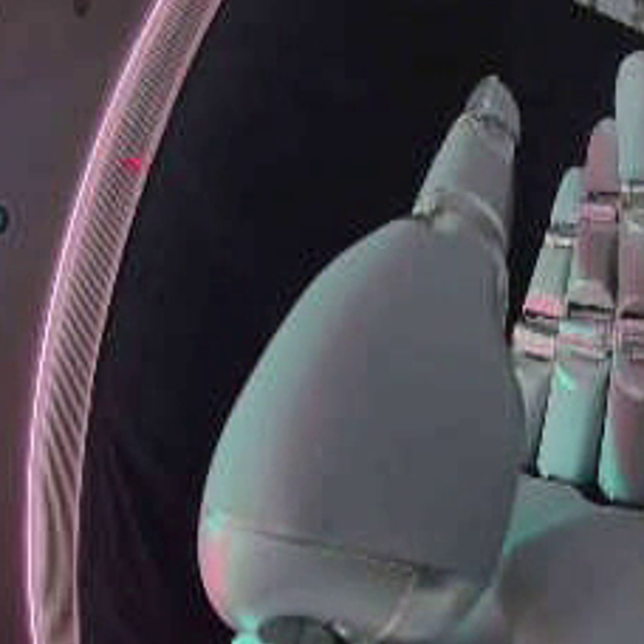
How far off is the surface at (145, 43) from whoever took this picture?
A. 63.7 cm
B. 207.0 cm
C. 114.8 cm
C. 114.8 cm
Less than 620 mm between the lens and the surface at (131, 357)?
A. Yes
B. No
B. No
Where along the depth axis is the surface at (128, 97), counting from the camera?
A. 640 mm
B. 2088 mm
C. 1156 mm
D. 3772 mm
C. 1156 mm
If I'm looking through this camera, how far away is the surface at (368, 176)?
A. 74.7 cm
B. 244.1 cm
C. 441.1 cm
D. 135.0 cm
A. 74.7 cm
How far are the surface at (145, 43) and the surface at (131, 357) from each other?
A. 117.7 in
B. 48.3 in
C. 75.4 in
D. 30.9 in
D. 30.9 in
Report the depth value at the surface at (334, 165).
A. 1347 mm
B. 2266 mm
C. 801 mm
C. 801 mm
